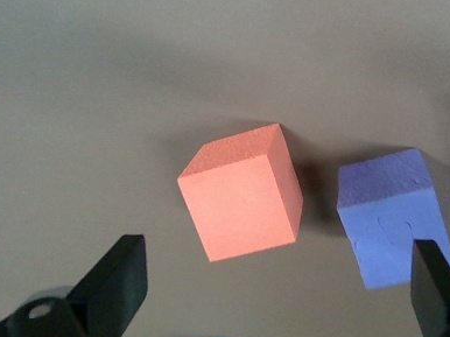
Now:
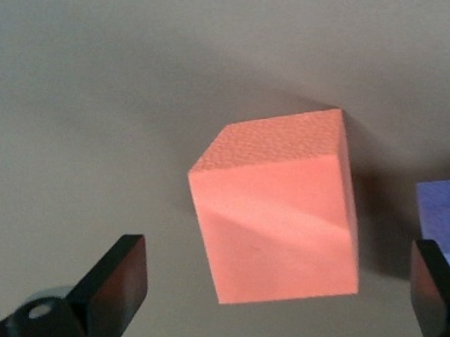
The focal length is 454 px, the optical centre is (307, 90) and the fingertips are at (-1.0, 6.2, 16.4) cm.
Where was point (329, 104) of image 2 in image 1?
[270, 121]
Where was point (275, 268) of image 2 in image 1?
[241, 234]
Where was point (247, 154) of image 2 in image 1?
[214, 162]
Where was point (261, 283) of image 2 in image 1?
[234, 245]
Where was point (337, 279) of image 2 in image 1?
[281, 235]
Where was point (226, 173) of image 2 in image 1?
[201, 175]
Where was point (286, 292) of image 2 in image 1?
[250, 248]
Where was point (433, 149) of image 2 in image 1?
[347, 142]
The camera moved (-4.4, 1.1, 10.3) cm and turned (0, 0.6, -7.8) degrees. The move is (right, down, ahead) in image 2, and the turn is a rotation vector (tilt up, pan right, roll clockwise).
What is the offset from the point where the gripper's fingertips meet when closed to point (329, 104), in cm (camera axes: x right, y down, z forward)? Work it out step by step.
Match in image 1: (270, 121)
Lens distortion: small
Without the rotation = (270, 121) rotated by (0, -0.6, 7.8) degrees = (261, 115)
Shift in x = 261 − 329 = -68 px
Pixels from centre = 261 − 307 = -46 px
Depth = (focal length × move right − pixels from centre × move ahead) ÷ shift = (454 × (-4.4) − (-46) × 10.3) ÷ (-68) = (-1997.6 − (-473.8)) ÷ (-68) = -1523.8 ÷ (-68) = 22.4 cm
Right of the camera = (x − centre x) × depth ÷ focal length = (329 − 307) × 22.4 ÷ 454 = 1.1 cm
Down from the camera = (y − centre y) × depth ÷ focal length = (104 − 90) × 22.4 ÷ 454 = 0.7 cm
From the fingertips = (right, down, depth) − fingertips = (1.1, 0.7, 22.4) − (-1.0, 6.2, 16.4) = (2.1, -5.5, 6.0) cm
Is that point where the fingertips would close? no
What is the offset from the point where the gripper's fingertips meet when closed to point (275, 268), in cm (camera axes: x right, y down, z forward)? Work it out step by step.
Match in image 1: (241, 234)
Lens distortion: small
Without the rotation = (241, 234) rotated by (0, -0.6, 7.8) degrees = (217, 224)
Shift in x = 217 − 275 = -58 px
Pixels from centre = 217 − 307 = -90 px
Depth = (focal length × move right − pixels from centre × move ahead) ÷ shift = (454 × (-4.4) − (-90) × 10.3) ÷ (-58) = (-1997.6 − (-927)) ÷ (-58) = -1070.6 ÷ (-58) = 18.5 cm
Right of the camera = (x − centre x) × depth ÷ focal length = (275 − 307) × 18.5 ÷ 454 = -1.3 cm
Down from the camera = (y − centre y) × depth ÷ focal length = (268 − 90) × 18.5 ÷ 454 = 7.3 cm
From the fingertips = (right, down, depth) − fingertips = (-1.3, 7.3, 18.5) − (-1.0, 6.2, 16.4) = (-0.3, 1.1, 2.1) cm
Is that point where the fingertips would close? no
